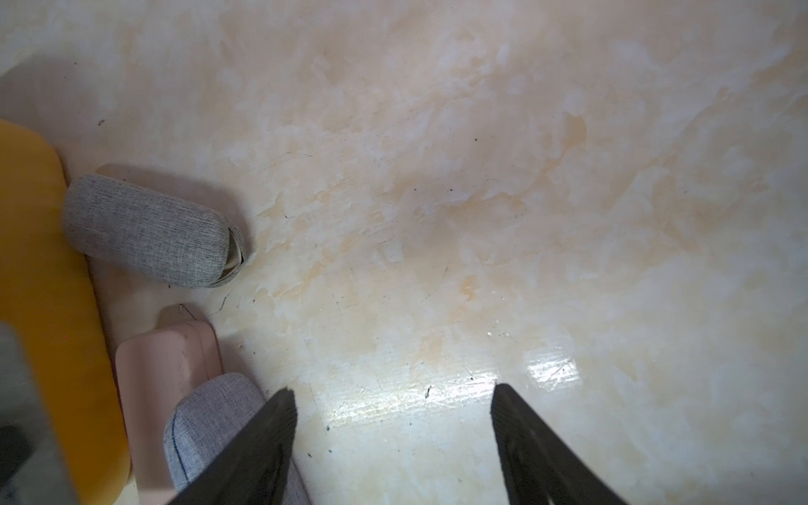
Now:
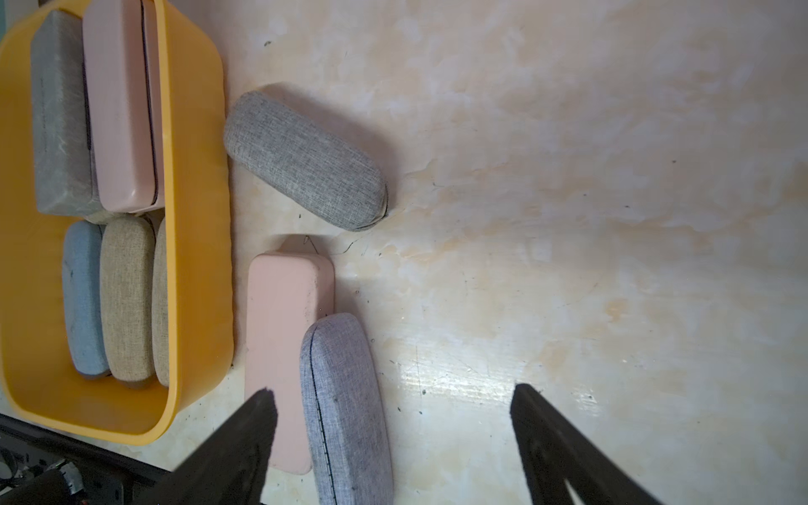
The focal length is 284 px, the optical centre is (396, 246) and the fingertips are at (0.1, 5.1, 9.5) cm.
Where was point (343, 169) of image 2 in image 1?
[177, 230]
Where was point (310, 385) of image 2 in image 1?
[178, 470]
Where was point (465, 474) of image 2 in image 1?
[386, 499]
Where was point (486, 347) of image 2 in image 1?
[372, 362]
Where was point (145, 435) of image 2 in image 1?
out of view
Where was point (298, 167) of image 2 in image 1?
[133, 240]
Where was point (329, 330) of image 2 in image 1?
[194, 401]
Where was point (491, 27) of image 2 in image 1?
[300, 58]
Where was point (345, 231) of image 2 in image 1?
[212, 289]
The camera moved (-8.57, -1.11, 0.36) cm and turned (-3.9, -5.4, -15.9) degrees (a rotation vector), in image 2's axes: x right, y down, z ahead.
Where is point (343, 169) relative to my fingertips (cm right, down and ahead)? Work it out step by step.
Match in image 1: (177, 230)
Lens distortion: small
Corrected for the turn = (177, 230) rotated by (3.9, 5.4, 15.9) degrees = (229, 159)
Disparity in x = 229 - 343 = -114 px
Pixels from centre = 229 - 396 = -167 px
Depth = (focal length · move right - pixels from centre · move ahead) / disparity = (284 · (-8.57) - (-167) · 0.36) / (-114) = (-2433.88 - (-60.12)) / (-114) = -2373.76 / (-114) = 20.8 cm
Right of the camera ≈ -3.9 cm
Down from the camera ≈ -5.3 cm
From the fingertips = (right, down, depth) - fingertips = (-3.9, -5.3, 20.8) - (0.1, 5.1, 9.5) = (-4.0, -10.4, 11.3) cm
Between the fingers? no
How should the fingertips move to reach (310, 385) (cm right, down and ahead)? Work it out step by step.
Match in image 1: (178, 470)
Lens distortion: small
Corrected for the turn = (178, 470) rotated by (3.9, 5.4, 15.9) degrees = (182, 370)
Disparity in x = 182 - 310 = -128 px
Pixels from centre = 182 - 396 = -214 px
Depth = (focal length · move right - pixels from centre · move ahead) / disparity = (284 · (-8.57) - (-214) · 0.36) / (-128) = (-2433.88 - (-77.04)) / (-128) = -2356.84 / (-128) = 18.4 cm
Right of the camera ≈ -5.6 cm
Down from the camera ≈ 8.4 cm
From the fingertips = (right, down, depth) - fingertips = (-5.6, 8.4, 18.4) - (0.1, 5.1, 9.5) = (-5.7, 3.3, 8.9) cm
Between the fingers? no
